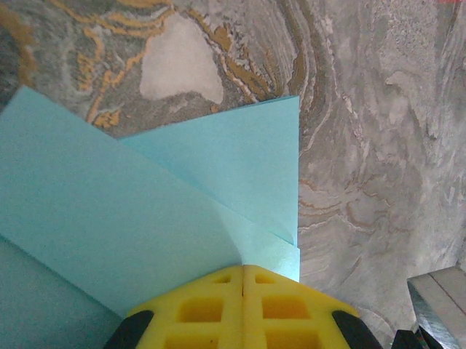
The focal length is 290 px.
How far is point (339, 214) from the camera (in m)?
0.13
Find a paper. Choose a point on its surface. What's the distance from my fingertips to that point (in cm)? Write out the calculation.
Where the fingertips would meet: pixel (240, 282), depth ≈ 9.3 cm
Paper: pixel (92, 209), depth ≈ 5.9 cm
Ahead = object depth − fingertip depth = 5.9 − 9.3 = -3.4 cm
Right of the fingertips ≈ -3.1 cm
Down from the fingertips ≈ -2.8 cm
Distance = √(ahead² + right² + down²) = √((-3.4)² + (-3.1)² + (-2.8)²) = 5.4 cm
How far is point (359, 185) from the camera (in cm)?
14.1
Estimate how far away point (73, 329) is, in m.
0.06
